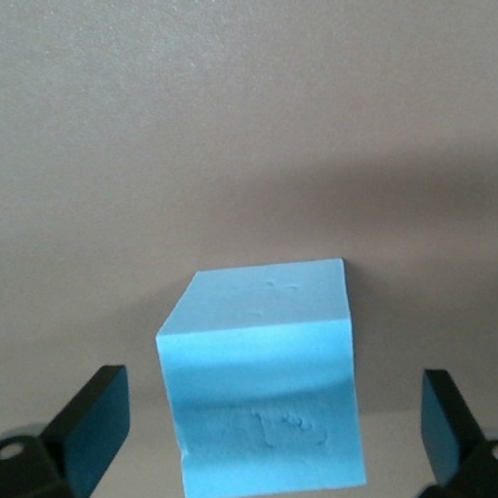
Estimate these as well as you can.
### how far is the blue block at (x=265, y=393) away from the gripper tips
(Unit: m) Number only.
0.010

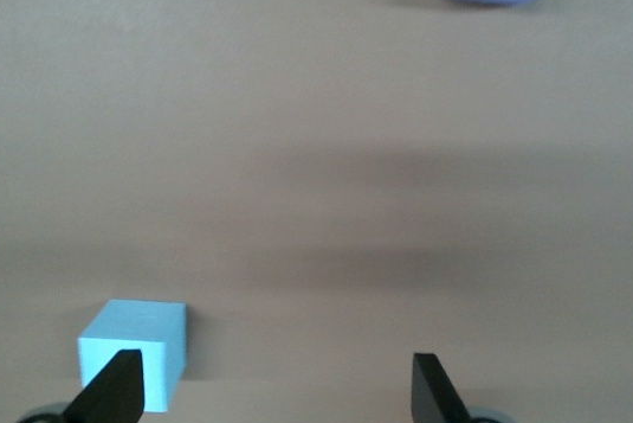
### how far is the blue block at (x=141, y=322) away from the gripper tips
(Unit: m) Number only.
0.221

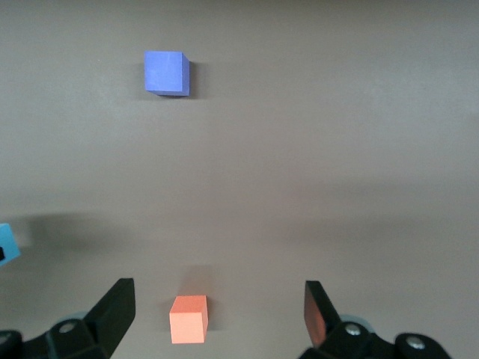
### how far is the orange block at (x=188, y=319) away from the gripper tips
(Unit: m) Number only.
0.428

